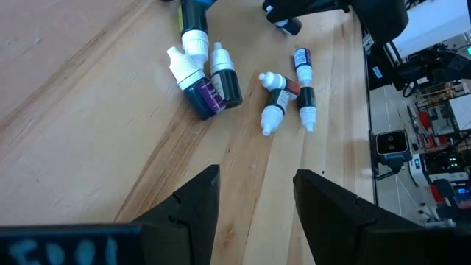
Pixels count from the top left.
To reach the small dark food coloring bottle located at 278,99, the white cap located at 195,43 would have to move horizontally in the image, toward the right.
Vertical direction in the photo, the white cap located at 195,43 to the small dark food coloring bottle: down.
